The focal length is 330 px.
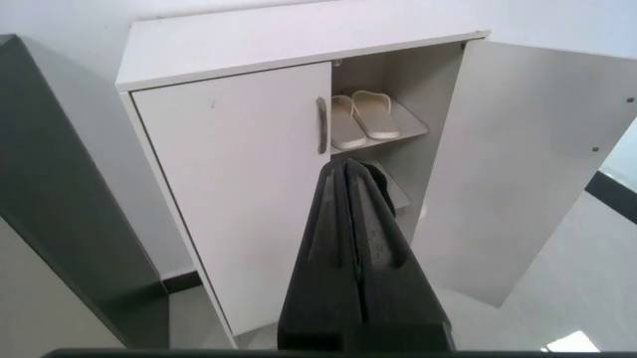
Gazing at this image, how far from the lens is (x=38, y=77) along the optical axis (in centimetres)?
54.7

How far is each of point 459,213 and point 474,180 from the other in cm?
9.1

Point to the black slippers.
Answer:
(381,180)

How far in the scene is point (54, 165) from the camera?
0.534 m

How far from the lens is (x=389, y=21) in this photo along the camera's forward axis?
1.687 feet

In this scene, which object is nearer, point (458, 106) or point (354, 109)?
point (458, 106)

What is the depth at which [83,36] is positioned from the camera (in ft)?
1.800

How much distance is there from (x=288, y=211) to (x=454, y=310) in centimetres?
68.3

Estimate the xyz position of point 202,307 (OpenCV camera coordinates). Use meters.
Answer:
(-0.337, 0.371, 0.976)

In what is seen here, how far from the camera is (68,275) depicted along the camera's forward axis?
50.3 centimetres

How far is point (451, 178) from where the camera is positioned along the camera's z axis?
0.638 meters

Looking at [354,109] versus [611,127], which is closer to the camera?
[611,127]

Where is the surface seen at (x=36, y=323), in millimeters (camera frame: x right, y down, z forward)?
(-459, 232, 541)

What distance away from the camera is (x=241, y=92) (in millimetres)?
401

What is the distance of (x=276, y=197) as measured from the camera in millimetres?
535

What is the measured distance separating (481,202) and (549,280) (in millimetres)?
643

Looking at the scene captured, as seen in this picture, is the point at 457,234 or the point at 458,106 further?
the point at 457,234

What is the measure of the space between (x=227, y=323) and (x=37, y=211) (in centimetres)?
43.3
